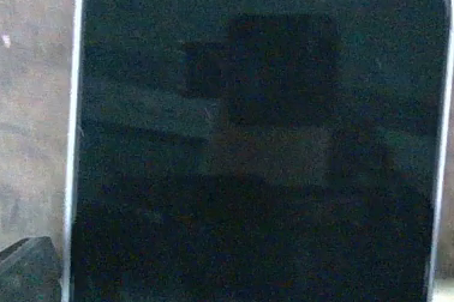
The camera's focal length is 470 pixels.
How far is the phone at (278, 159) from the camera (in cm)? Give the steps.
Real size ≈ 7.2 cm
Opposite edges: (68, 149), (442, 168)
Size in pixels = √((442 - 68)² + (168 - 149)²) = 374 px
Depth = focal length · real size / size in pixels = 470 · 7.2 / 374 = 9.0 cm
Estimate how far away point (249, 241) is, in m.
0.089
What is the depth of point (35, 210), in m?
0.098
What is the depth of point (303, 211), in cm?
8.8
